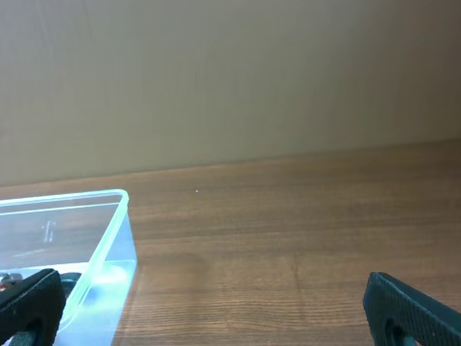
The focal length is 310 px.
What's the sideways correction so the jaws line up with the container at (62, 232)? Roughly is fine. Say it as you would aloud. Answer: Eighteen centimetres left.
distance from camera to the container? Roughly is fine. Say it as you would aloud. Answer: Thirty-seven centimetres.
